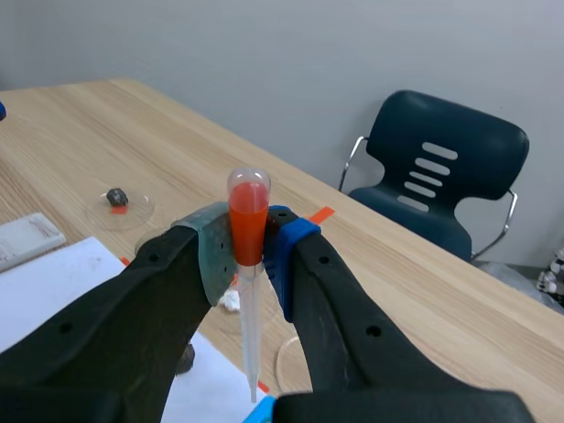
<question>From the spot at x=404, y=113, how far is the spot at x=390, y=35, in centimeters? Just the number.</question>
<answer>23</answer>
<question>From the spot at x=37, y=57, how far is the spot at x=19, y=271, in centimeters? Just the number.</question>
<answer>134</answer>
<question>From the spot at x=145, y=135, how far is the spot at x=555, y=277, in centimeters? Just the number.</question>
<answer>156</answer>
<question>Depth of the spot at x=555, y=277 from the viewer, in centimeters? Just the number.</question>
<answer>138</answer>
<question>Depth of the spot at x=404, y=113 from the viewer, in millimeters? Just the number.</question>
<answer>1126</answer>
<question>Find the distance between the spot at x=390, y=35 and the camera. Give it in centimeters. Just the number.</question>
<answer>106</answer>
